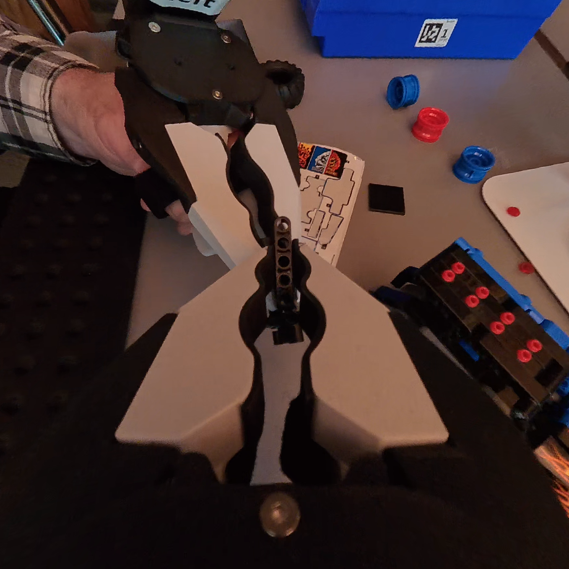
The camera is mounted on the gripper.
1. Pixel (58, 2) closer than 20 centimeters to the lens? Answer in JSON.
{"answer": false}
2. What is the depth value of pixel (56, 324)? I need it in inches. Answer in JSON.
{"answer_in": 8.4}
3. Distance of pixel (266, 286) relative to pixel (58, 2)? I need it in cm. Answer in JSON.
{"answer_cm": 71.1}
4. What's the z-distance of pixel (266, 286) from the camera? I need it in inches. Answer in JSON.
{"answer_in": 4.9}
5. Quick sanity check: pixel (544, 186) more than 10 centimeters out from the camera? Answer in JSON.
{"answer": true}
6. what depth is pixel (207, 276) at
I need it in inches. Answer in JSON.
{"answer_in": 10.2}
